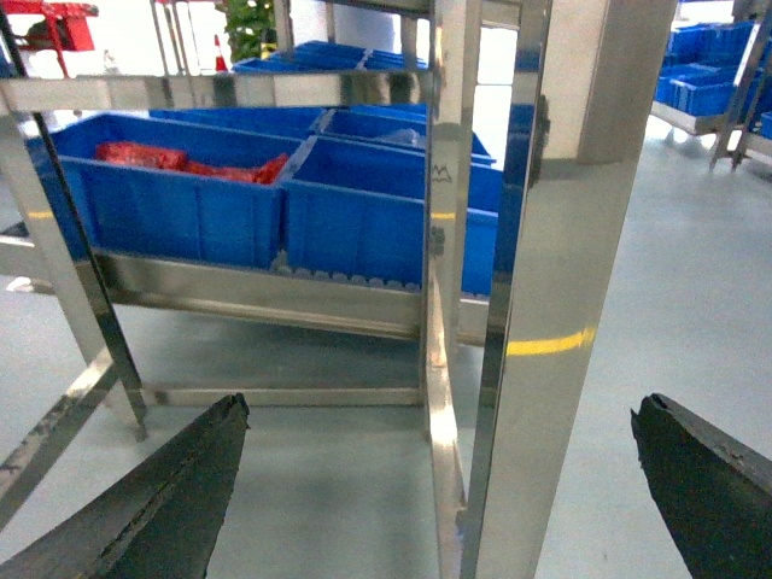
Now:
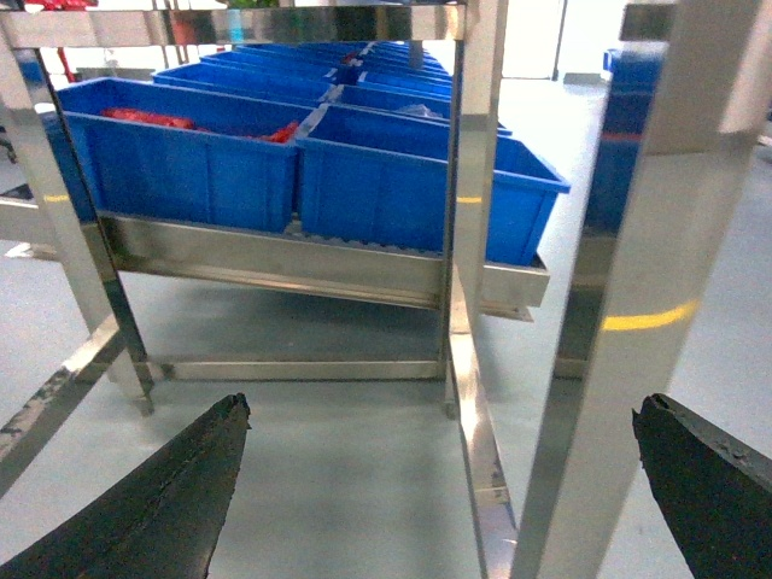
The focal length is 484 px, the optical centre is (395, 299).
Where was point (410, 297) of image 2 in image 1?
[392, 328]
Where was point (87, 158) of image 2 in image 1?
[83, 199]
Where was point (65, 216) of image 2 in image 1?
[60, 255]
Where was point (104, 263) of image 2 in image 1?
[98, 298]
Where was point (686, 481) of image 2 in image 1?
on the gripper
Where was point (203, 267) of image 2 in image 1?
[194, 300]
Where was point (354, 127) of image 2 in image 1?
[340, 158]
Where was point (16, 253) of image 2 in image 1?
[15, 287]
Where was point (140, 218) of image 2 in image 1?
[133, 256]
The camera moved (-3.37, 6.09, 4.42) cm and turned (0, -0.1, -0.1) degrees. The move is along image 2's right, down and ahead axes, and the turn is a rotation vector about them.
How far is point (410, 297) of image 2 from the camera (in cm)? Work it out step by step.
In image 1: (392, 328)
Lens distortion: small
With the camera's turn undone = (392, 328) rotated by (0, 0.1, 0.1) degrees = (393, 328)
Shift in y = 328 − 297 = 31 px
Pixels from centre = 328 − 299 = 29 px
Depth = (focal length × move down − pixels from centre × move ahead) ÷ shift = (484 × 6.09 − 29 × 4.42) ÷ 31 = (2947.56 − 128.18) ÷ 31 = 2819.38 ÷ 31 = 90.9 cm
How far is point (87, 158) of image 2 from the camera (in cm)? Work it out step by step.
In image 1: (83, 199)
Lens distortion: small
With the camera's turn undone = (83, 199) rotated by (0, 0.1, 0.1) degrees = (84, 199)
Shift in y = 199 − 158 = 41 px
Pixels from centre = 199 − 299 = -100 px
Depth = (focal length × move down − pixels from centre × move ahead) ÷ shift = (484 × 6.09 − (-100) × 4.42) ÷ 41 = (2947.56 − (-442)) ÷ 41 = 3389.56 ÷ 41 = 82.7 cm
